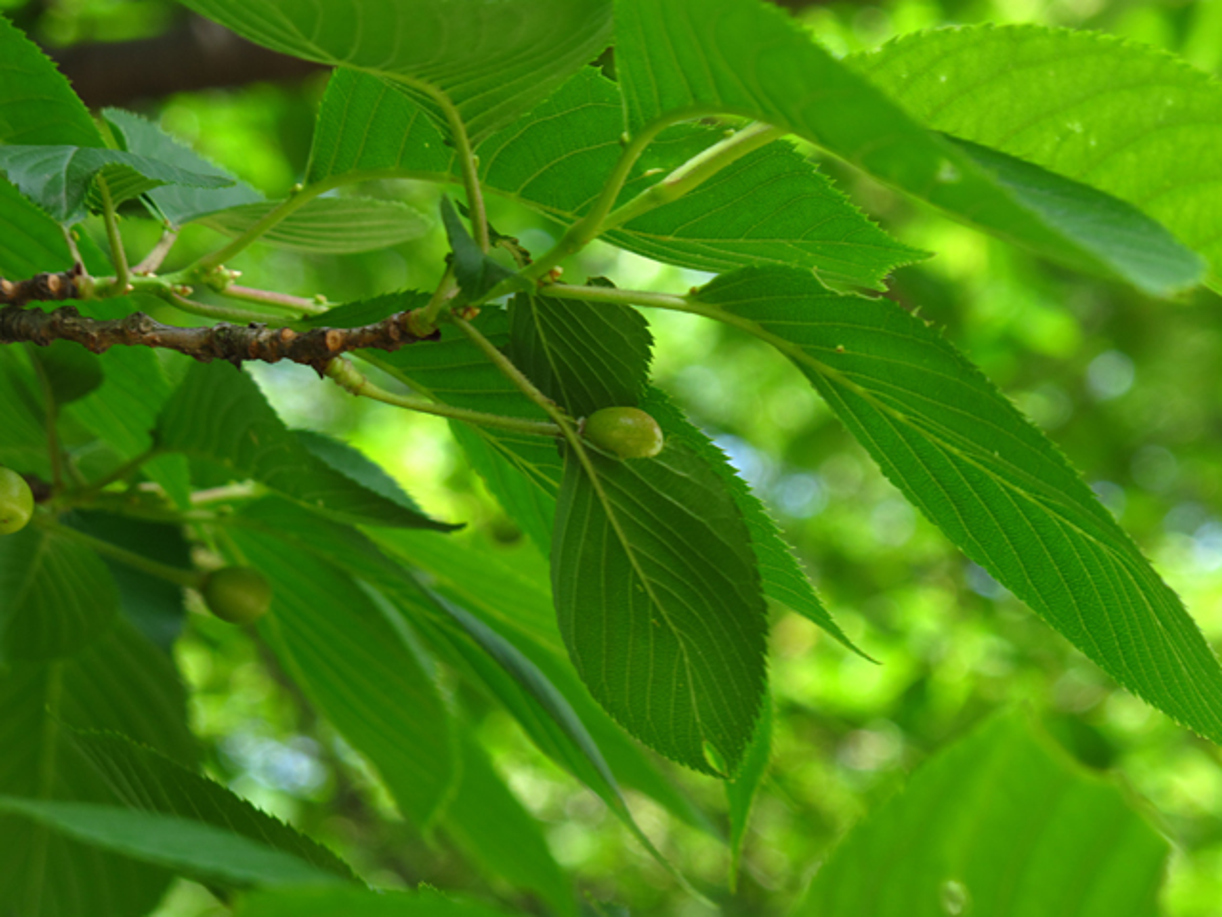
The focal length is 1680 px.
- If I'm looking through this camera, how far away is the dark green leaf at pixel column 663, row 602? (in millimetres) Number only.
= 221
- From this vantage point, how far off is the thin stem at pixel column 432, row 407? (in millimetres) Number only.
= 220
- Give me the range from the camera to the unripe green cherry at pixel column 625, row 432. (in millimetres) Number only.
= 209
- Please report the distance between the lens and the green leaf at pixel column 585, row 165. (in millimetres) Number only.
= 229
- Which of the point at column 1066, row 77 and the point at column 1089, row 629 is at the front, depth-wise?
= point at column 1066, row 77
